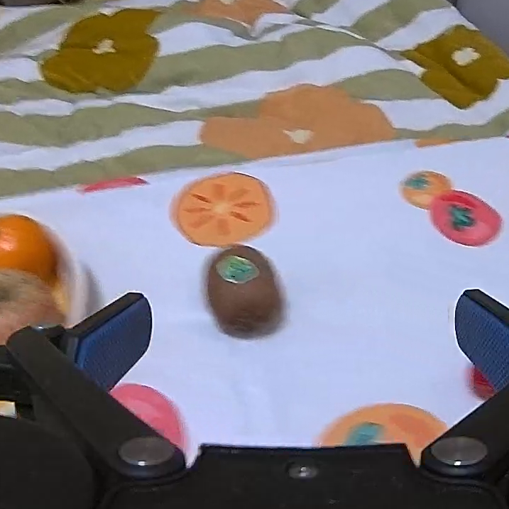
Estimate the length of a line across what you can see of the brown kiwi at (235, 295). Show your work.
Physical size ≈ 5.0 cm
Opposite edges: (207, 307), (279, 278)
Size in pixels = √((279 - 207)² + (307 - 278)²) = 78 px
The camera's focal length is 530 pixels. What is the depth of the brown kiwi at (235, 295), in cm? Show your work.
Depth = focal length · physical size / size in pixels = 530 · 5.0 / 78 = 34.0 cm
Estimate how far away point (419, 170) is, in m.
0.466
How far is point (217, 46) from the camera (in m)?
0.923
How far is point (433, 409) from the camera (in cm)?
29.4
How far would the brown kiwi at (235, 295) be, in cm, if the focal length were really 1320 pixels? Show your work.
Depth = focal length · physical size / size in pixels = 1320 · 5.0 / 78 = 84.6 cm
